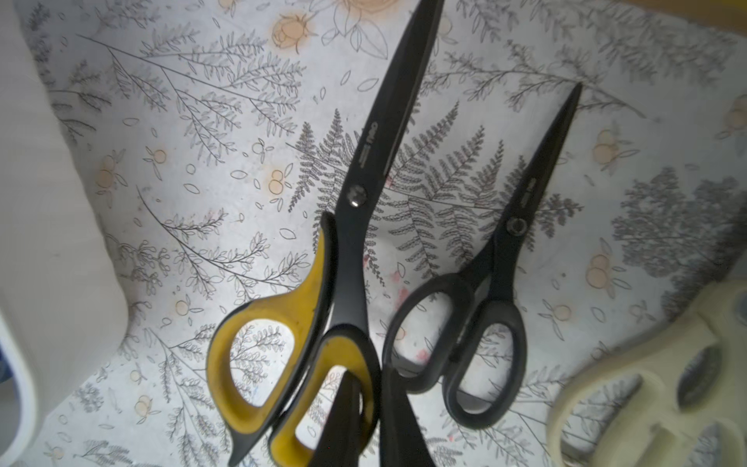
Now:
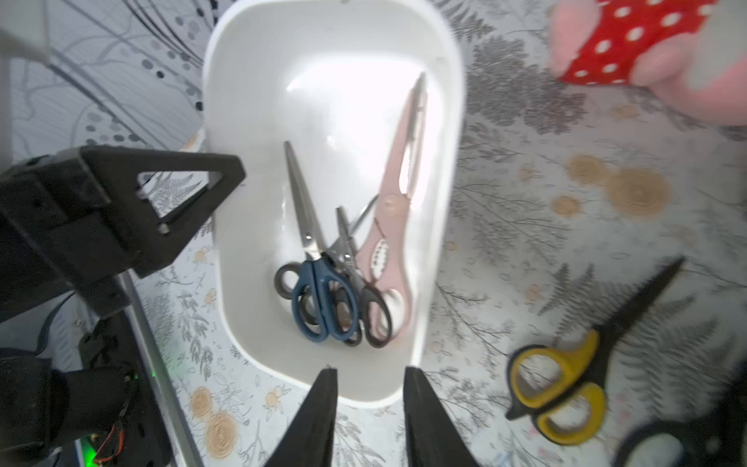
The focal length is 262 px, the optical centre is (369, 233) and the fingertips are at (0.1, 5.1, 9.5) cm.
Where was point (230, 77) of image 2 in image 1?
out of view
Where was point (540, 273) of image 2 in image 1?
[279, 150]
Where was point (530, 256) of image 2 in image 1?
[262, 130]
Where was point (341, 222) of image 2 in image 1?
out of view
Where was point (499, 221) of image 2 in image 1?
[211, 92]
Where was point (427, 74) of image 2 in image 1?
out of view
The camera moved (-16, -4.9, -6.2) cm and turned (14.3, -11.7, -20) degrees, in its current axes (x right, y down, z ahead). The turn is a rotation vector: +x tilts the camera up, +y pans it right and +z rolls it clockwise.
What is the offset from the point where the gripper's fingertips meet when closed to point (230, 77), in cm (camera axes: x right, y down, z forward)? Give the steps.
Match in image 1: out of view, so can't triangulate
Depth ≈ 18.1 cm
Right of the camera ≈ -9.6 cm
Down from the camera ≈ -10.1 cm
Offset = (right, down, depth) - fingertips = (-9.6, -10.1, 18.1) - (0.1, 5.1, 9.5) = (-9.7, -15.2, 8.6) cm
Between the fingers? no
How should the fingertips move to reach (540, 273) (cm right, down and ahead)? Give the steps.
Match in image 1: (279, 150)
Lens distortion: small
Corrected for the turn = (279, 150) rotated by (-14.3, 11.7, 20) degrees = (358, 204)
Shift in x = 358 - 540 = -182 px
Pixels from centre = 358 - 369 = -11 px
Depth = (focal length · move right - pixels from centre · move ahead) / shift = (262 · (-16) - (-11) · (-6.2)) / (-182) = (-4192 - 68.2) / (-182) = -4260.2 / (-182) = 23.4 cm
Right of the camera ≈ 15.3 cm
Down from the camera ≈ 3.3 cm
Offset = (right, down, depth) - fingertips = (15.3, 3.3, 23.4) - (0.1, 5.1, 9.5) = (15.2, -1.8, 13.9) cm
Between the fingers? no
